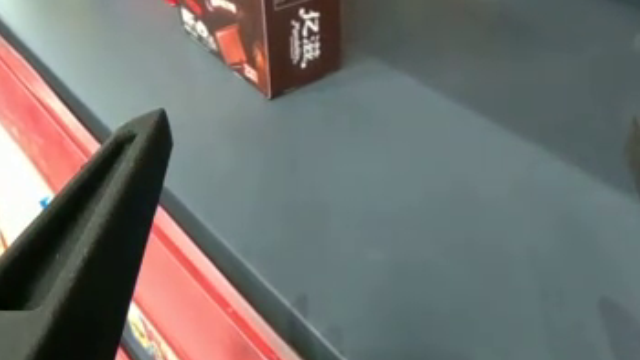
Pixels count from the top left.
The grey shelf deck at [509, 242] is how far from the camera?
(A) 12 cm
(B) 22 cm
(B)
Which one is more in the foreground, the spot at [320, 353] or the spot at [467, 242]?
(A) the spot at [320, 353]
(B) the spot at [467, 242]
(A)
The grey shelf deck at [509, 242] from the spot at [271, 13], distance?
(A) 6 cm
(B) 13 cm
(B)
